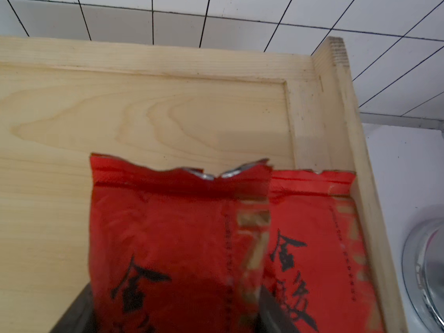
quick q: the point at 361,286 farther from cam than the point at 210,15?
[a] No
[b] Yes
a
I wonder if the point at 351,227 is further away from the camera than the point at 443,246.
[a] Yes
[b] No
b
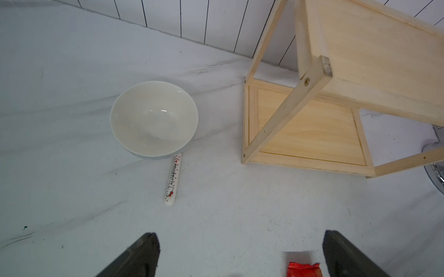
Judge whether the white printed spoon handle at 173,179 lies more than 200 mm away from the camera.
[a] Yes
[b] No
a
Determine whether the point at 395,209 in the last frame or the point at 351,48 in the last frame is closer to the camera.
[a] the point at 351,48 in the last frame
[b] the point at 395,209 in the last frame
a
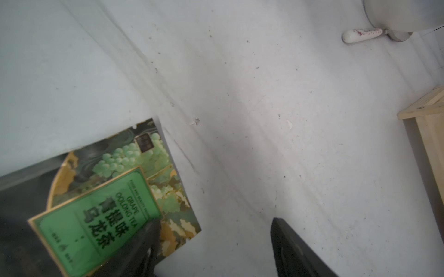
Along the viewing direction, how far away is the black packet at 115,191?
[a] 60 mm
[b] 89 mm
b
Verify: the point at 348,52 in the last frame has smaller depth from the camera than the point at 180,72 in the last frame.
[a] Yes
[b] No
b
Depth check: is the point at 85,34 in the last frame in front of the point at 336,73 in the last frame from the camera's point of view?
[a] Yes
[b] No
a
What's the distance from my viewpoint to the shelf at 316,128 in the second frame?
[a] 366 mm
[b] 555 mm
a
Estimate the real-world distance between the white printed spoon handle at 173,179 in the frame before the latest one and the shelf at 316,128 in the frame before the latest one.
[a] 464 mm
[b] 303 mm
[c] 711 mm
b
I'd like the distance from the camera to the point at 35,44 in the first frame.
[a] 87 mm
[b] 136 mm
b
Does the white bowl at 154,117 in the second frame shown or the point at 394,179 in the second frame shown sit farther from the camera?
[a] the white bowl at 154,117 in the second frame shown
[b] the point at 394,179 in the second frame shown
b
